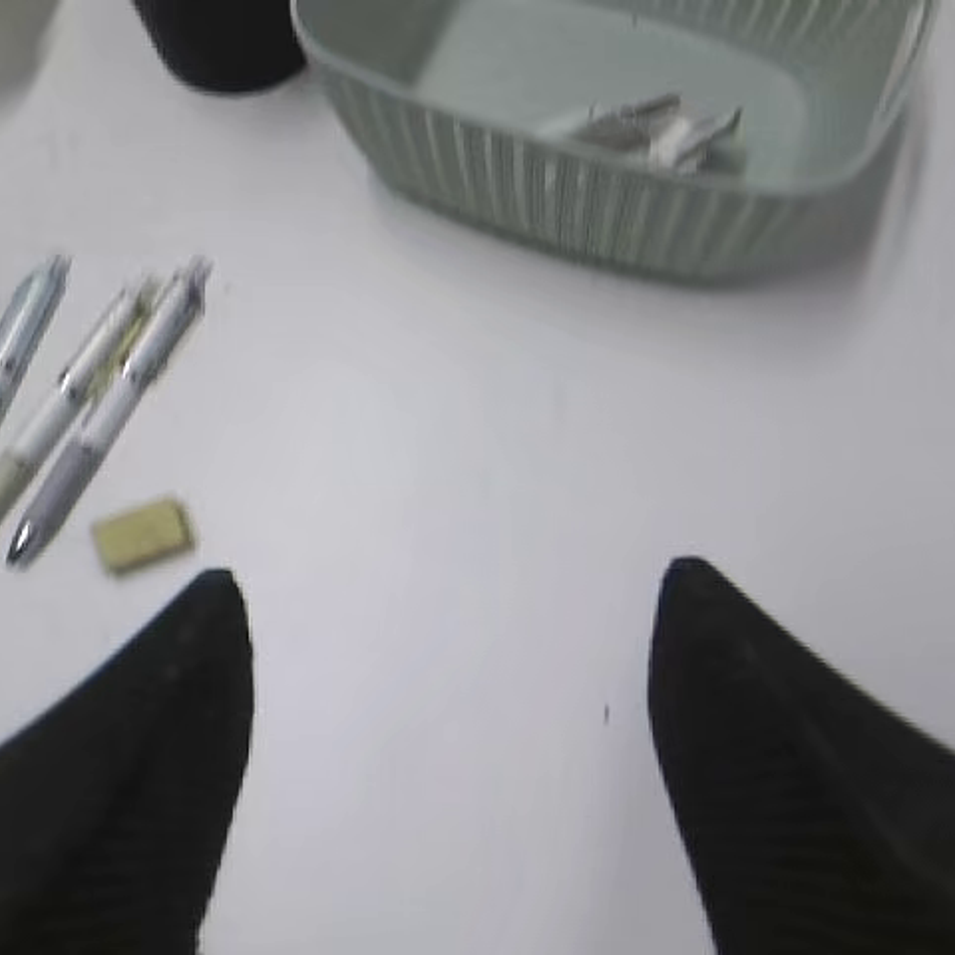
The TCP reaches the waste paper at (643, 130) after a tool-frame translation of 8 cm right, 2 cm up and 30 cm forward.
